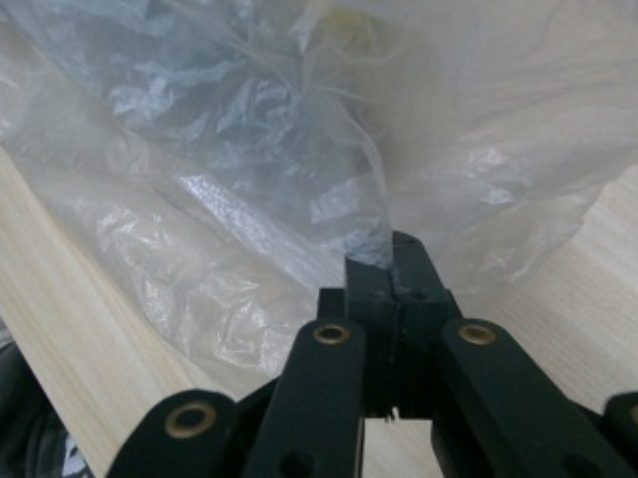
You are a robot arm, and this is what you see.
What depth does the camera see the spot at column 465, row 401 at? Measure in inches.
Looks like 2.4 inches.
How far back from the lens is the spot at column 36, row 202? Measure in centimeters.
I'd say 22.1 centimeters.
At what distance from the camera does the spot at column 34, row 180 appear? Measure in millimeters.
Around 214 millimeters.
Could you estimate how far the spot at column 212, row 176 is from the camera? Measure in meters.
I'd estimate 0.182 meters.
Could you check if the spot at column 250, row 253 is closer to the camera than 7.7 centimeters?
No
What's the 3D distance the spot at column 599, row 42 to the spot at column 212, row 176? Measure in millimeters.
Somewhere around 168 millimeters.
